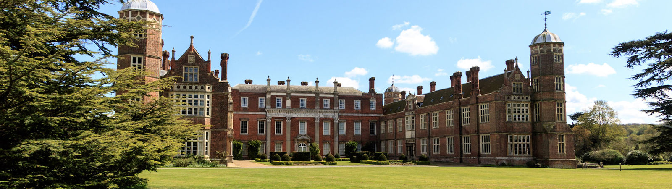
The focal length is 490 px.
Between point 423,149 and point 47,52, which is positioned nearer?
point 47,52

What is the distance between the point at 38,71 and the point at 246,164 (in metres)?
30.3

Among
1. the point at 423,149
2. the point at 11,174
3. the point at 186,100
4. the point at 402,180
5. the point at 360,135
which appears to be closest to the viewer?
the point at 11,174

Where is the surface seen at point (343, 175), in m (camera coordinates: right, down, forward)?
(0.35, 3.84, 23.03)

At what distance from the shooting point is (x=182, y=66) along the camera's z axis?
34594 mm

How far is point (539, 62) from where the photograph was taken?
3797cm

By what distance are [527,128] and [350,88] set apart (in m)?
24.8

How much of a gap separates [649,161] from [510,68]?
61.8 feet

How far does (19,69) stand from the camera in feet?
26.6

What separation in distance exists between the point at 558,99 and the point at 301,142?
27448 mm

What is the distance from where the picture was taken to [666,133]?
122 ft

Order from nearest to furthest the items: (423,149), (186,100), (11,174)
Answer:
(11,174), (186,100), (423,149)

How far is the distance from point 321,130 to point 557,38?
26.9 metres

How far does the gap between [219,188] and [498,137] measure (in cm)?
2728

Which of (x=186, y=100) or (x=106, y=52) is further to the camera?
(x=186, y=100)

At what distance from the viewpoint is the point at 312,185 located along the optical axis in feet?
56.6

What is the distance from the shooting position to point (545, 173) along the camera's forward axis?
2661 centimetres

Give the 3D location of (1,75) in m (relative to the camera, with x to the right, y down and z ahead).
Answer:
(-5.63, -0.32, 8.20)

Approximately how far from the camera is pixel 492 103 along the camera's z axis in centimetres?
3791

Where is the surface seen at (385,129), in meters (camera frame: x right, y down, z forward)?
(5.69, 4.10, 56.22)

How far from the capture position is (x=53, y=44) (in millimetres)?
10969

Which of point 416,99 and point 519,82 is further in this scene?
point 416,99

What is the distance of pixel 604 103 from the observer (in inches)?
2322
